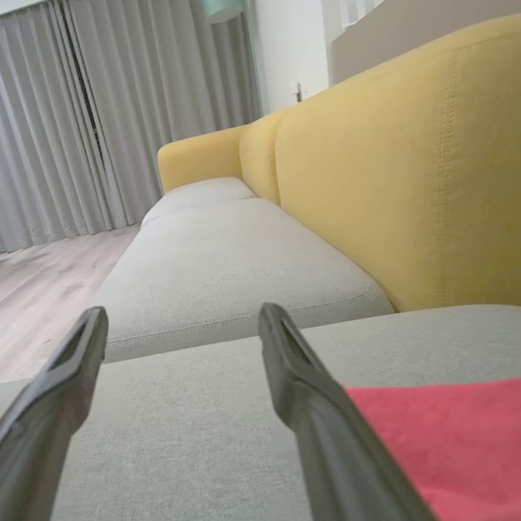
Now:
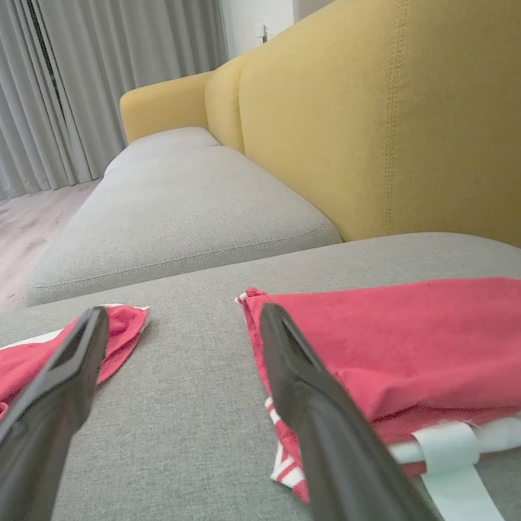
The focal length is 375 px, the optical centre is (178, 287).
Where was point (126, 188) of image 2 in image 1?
[165, 242]
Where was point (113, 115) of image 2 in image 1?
[150, 165]
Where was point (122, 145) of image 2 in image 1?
[158, 193]
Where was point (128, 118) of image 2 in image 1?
[165, 168]
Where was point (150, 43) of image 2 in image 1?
[187, 99]
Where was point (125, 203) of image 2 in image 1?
[165, 259]
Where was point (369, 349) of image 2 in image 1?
[452, 465]
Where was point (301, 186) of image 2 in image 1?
[343, 244]
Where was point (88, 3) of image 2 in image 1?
[131, 65]
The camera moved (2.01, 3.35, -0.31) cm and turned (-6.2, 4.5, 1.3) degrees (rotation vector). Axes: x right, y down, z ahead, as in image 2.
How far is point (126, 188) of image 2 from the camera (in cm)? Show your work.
Same point in image 1: (165, 242)
Lens distortion: small
Without the rotation = (165, 242) rotated by (6.2, -4.5, -1.3) degrees = (133, 200)
Disparity in y = 200 − 188 = 12 px
Pixels from centre = 200 − 287 = -87 px
Depth = (focal length × move down − pixels from centre × move ahead) ÷ disparity = (375 × 3.35 − (-87) × (-0.31)) ÷ 12 = (1256.25 − 26.97) ÷ 12 = 1229.28 ÷ 12 = 102.4 cm
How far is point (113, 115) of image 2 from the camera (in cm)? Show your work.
Same point in image 1: (150, 165)
Lens distortion: small
Without the rotation = (150, 165) rotated by (6.2, -4.5, -1.3) degrees = (115, 118)
Disparity in y = 118 − 115 = 3 px, too small to triangulate
Depth ≈ 340.2 cm
